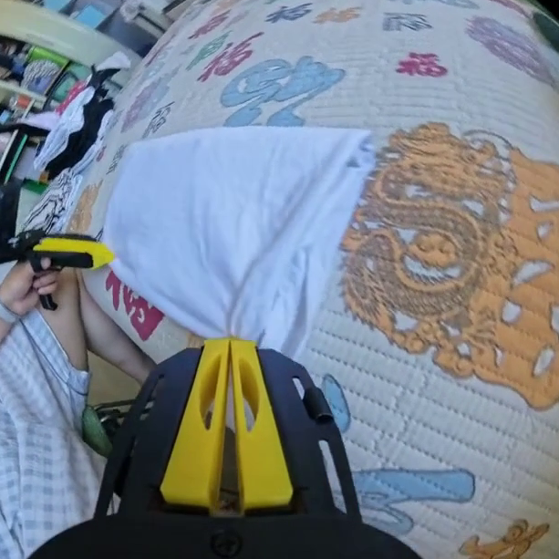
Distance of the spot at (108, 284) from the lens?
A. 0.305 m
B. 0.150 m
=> A
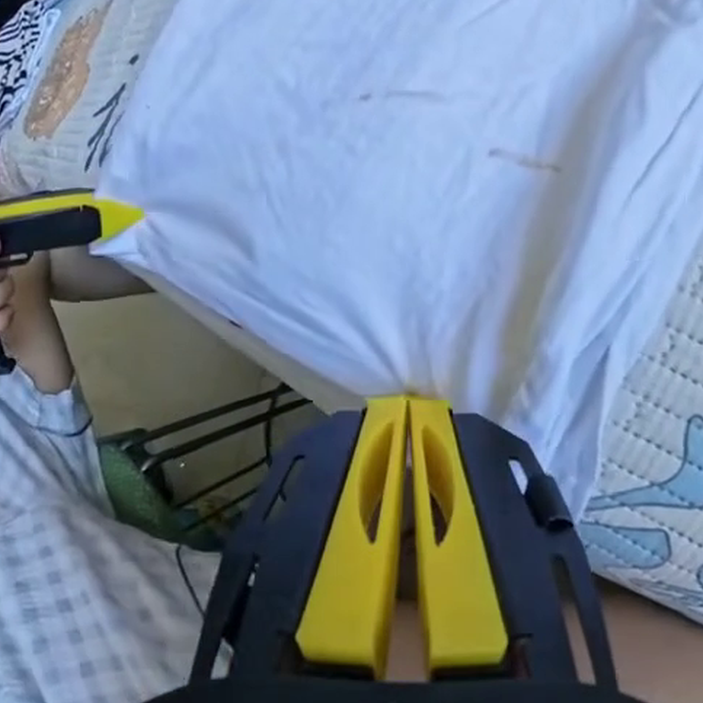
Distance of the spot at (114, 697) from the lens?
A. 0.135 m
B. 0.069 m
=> A
